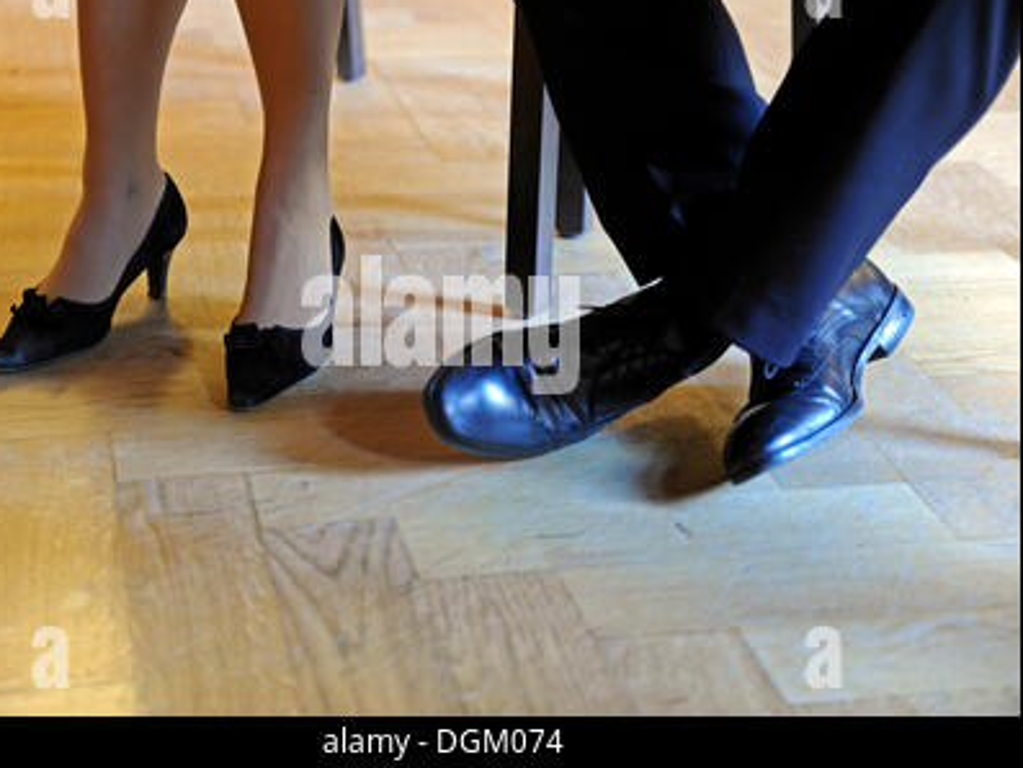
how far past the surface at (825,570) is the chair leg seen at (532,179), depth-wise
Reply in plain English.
My estimate is 0.47 m.

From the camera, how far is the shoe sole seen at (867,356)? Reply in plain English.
Maybe 2.14 m.

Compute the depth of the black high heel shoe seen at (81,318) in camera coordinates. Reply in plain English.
Estimated at 2.28 m.

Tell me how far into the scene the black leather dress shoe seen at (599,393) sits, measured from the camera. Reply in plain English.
It's about 2.10 m away.

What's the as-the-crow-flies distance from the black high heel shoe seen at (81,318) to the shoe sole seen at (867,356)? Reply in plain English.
Somewhere around 0.71 m.

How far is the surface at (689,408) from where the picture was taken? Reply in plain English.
Its depth is about 2.20 m.

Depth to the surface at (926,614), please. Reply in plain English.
It's about 1.88 m away.

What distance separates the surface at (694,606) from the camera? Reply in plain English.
Looks like 1.90 m.

